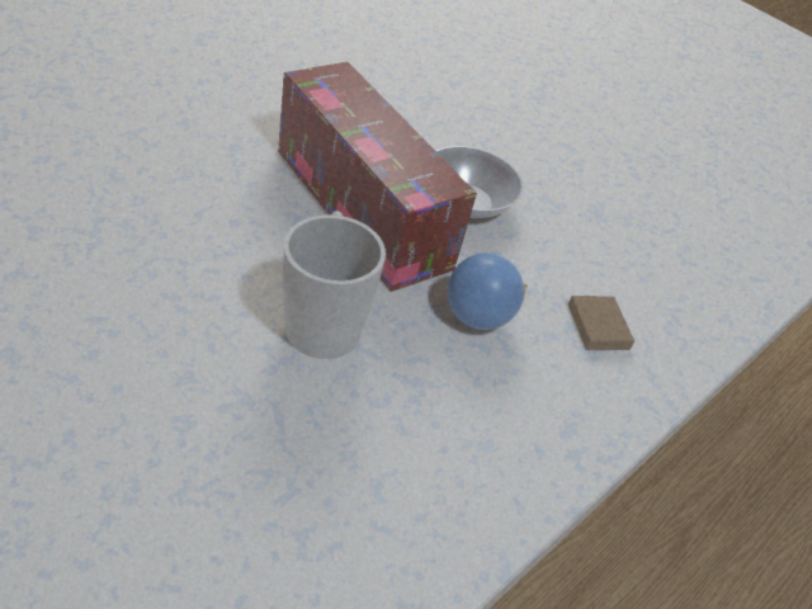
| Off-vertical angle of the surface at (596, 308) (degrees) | 90 |
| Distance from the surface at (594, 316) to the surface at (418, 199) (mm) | 197 |
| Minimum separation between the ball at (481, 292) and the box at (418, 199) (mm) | 24 |
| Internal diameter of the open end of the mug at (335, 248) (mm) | 71 |
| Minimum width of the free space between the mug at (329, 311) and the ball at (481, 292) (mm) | 71 |
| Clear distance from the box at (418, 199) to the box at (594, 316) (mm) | 110 |
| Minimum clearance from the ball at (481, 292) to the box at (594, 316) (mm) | 62 |
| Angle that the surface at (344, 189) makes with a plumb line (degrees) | 0 |
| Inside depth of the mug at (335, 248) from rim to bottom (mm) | 90 |
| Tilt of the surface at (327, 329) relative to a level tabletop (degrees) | 85 |
